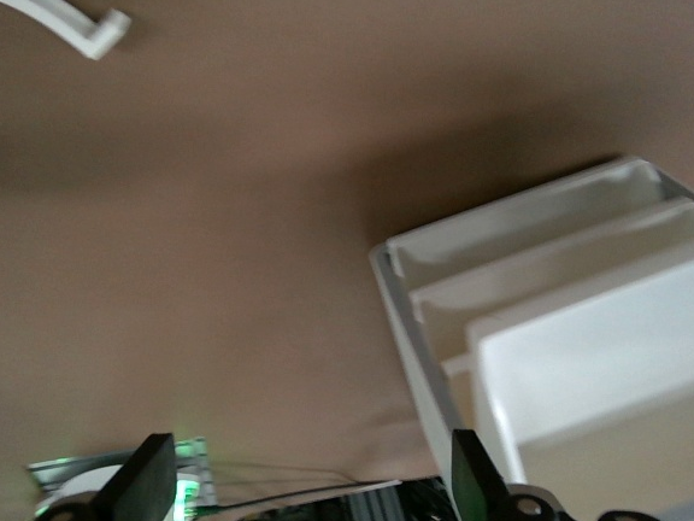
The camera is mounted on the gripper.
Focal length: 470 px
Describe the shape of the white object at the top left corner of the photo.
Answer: It is a curved strip that ends in a hooked, angular tip.
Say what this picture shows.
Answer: A blurry, tilted view shows white bin-like compartments in a grey frame against a brownish wall, with dark gripper fingers along the bottom edge and a green glow at the lower left.
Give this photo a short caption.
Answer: Tilted view of white bins by a wall
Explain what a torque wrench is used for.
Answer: It is used to tighten a nut or bolt to a specific torque.
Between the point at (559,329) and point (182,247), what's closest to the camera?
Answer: point at (559,329)
